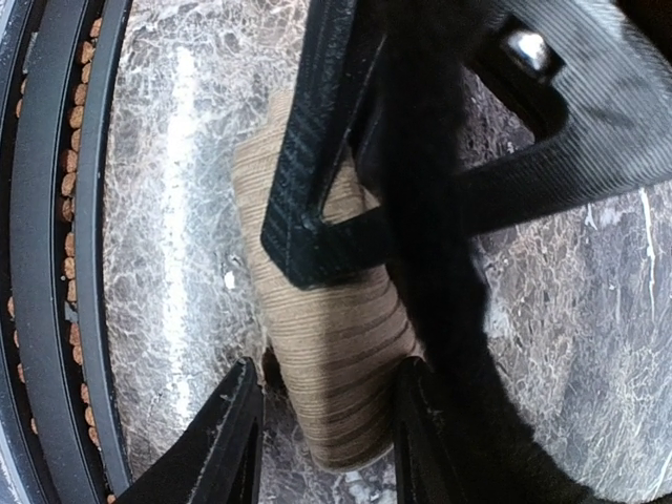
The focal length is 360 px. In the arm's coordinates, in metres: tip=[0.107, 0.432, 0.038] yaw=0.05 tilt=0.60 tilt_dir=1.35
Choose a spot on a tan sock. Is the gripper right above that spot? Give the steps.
Tan sock: at (341, 338)
Where the gripper would land: (329, 379)
Gap right in the image: about 0.003 m
Gap up in the image: about 0.011 m
Image right, in the arm's axes = (cos(yaw), sin(yaw)) = (cos(0.05), sin(0.05)) = (0.999, 0.050)
Image up, in the arm's axes = (-sin(yaw), cos(yaw)) = (-0.050, 0.999)
Move = gap right * image right + gap up * image up = 0.003 * (0.999, 0.050) + 0.011 * (-0.050, 0.999) = (0.002, 0.011) m
New position = tip + move = (0.107, 0.432) + (0.002, 0.011) = (0.109, 0.443) m
Length of the move = sqrt(0.002^2 + 0.011^2) = 0.011 m
Lined up (within 0.02 m)? 0.011 < 0.02, so yes
